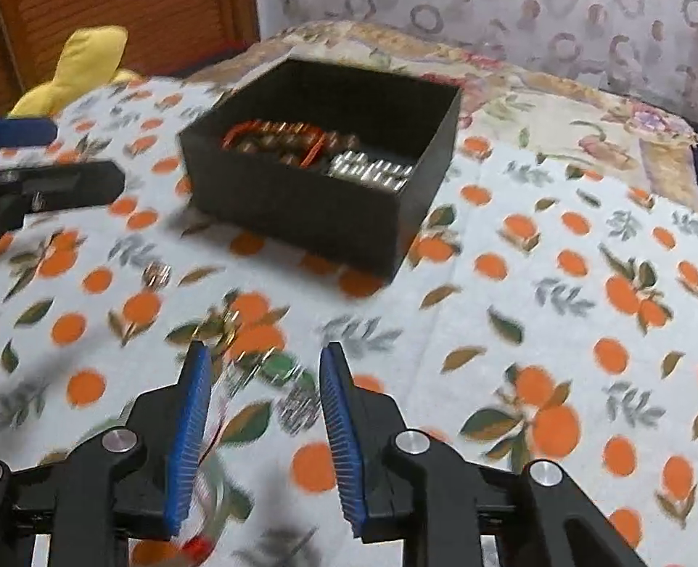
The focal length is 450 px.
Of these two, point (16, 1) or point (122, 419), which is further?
point (16, 1)

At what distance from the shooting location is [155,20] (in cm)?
91.8

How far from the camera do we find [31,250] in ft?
0.772

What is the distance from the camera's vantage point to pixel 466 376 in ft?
0.626

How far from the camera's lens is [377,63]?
116.5cm

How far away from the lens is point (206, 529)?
0.464ft

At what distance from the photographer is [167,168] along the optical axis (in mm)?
295

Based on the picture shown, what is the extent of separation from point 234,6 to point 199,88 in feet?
3.466

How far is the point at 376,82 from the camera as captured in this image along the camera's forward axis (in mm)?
279

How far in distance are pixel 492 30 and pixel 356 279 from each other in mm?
1985

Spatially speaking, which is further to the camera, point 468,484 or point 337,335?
point 337,335

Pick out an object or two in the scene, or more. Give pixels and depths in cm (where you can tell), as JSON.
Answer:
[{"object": "black open box", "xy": [305, 207], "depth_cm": 21.4}, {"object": "gold ring", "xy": [228, 324]}, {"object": "pale green bangle", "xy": [218, 491]}, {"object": "small ring", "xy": [157, 274]}]

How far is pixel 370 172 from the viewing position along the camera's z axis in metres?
0.252

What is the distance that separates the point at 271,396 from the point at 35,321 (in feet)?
0.456

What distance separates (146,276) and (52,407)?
89 mm

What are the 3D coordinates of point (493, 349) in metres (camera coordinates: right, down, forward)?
(0.068, 0.031, 0.200)

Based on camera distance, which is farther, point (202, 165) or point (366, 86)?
point (366, 86)

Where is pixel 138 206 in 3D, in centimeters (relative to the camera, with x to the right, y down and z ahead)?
(-13.6, -4.9, 26.6)
